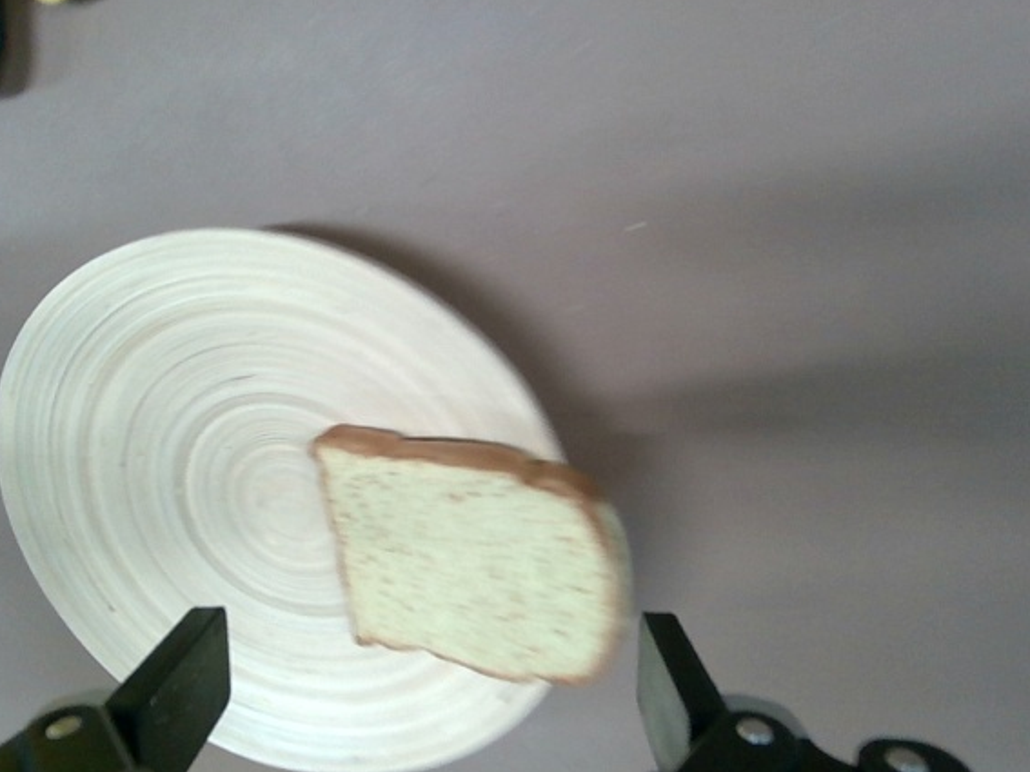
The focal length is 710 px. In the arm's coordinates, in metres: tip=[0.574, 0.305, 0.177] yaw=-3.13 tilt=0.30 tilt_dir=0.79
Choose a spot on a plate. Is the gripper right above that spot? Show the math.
Plate: pixel (157, 407)
Going straight down, the gripper lands at: (524, 416)
Gap right in the image ≈ -0.192 m
Gap up in the image ≈ -0.019 m
Image right, in the arm's axes = (cos(yaw), sin(yaw)) = (cos(-3.13), sin(-3.13)) = (-1.000, -0.012)
Image up, in the arm's axes = (-sin(yaw), cos(yaw)) = (0.012, -1.000)
Move = gap right × image right + gap up × image up = -0.192 × (-1.000, -0.012) + (-0.019) × (0.012, -1.000) = (0.192, 0.021) m
Goal = tip + move = (0.574, 0.305) + (0.192, 0.021) = (0.766, 0.326) m
Distance to move = √(0.192² + 0.021²) = 0.193 m
Lined up (within 0.02 m)? 0.193 ≥ 0.02, so no
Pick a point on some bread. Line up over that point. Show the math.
Bread: pixel (473, 558)
Going straight down, the gripper lands at: (524, 416)
Gap right in the image ≈ -0.020 m
Gap up in the image ≈ -0.059 m
Image right, in the arm's axes = (cos(yaw), sin(yaw)) = (cos(-3.13), sin(-3.13)) = (-1.000, -0.012)
Image up, in the arm's axes = (-sin(yaw), cos(yaw)) = (0.012, -1.000)
Move = gap right × image right + gap up × image up = -0.020 × (-1.000, -0.012) + (-0.059) × (0.012, -1.000) = (0.019, 0.059) m
Goal = tip + move = (0.574, 0.305) + (0.019, 0.059) = (0.593, 0.364) m
Distance to move = √(0.019² + 0.059²) = 0.062 m
Lined up before moving (within 0.02 m)? 0.062 ≥ 0.02, so no
